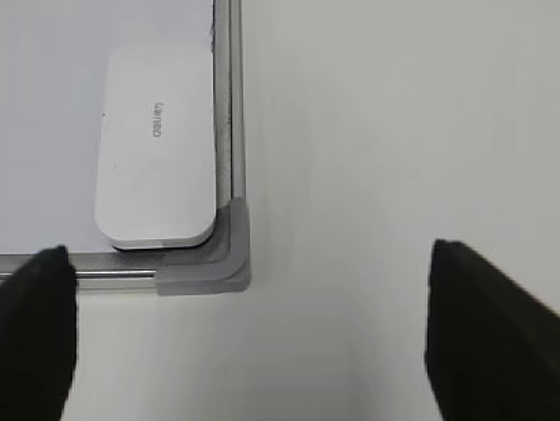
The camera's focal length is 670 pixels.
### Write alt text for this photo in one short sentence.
A white rounded block rests at the corner of a grey-framed board, with two dark gripper fingers in the foreground.

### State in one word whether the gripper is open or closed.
Open

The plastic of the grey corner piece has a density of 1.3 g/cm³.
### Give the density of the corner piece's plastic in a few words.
1.3 g/cm³

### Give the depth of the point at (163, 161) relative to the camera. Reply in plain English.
The range from the camera to the point at (163, 161) is 367 mm.

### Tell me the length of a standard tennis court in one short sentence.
A standard tennis court is about 23.8 metres (78 feet) long.

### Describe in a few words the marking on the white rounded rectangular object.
Small grey lettering

